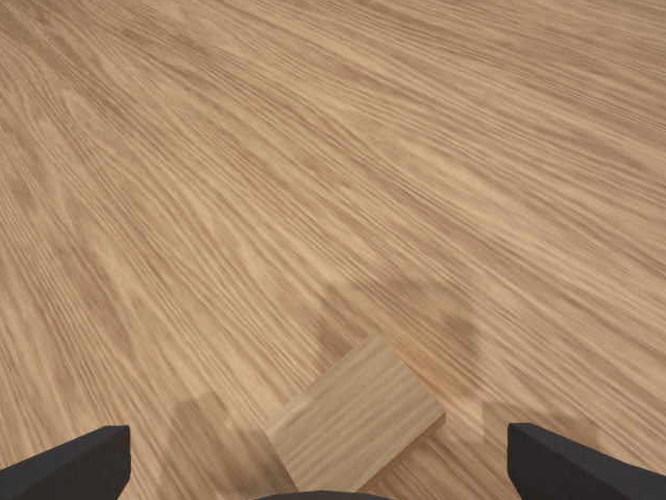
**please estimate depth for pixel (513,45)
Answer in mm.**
The depth is 237 mm.

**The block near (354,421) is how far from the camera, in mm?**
I'd say 132 mm.

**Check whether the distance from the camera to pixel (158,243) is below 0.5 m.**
Yes

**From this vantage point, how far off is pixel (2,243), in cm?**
Around 26.7 cm.

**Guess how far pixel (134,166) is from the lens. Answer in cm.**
Roughly 27.0 cm from the viewpoint.

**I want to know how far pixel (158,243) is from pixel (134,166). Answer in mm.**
About 69 mm apart.

